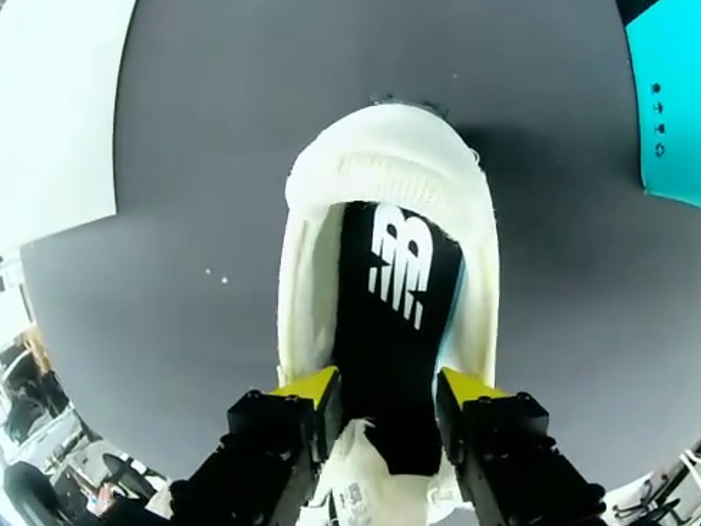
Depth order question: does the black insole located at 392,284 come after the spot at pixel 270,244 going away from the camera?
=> no
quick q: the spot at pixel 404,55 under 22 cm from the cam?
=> yes
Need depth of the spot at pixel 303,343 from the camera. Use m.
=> 0.116
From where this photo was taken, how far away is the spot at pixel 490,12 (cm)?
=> 12.3
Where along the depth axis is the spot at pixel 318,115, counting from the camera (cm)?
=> 16.0
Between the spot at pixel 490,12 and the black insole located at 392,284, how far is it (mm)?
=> 176
